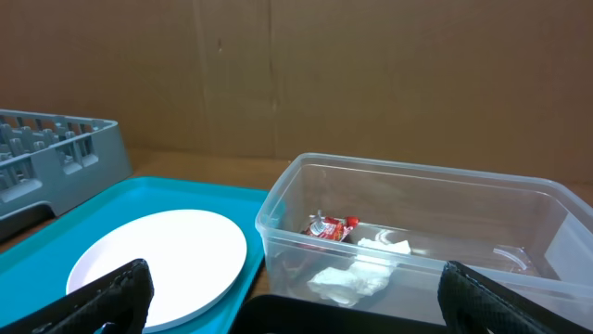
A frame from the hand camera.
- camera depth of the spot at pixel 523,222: 36 cm.
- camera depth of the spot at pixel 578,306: 21 cm.
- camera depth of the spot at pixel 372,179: 40 cm.
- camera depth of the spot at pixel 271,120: 61 cm.
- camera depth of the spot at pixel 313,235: 38 cm.
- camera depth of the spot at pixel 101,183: 51 cm.
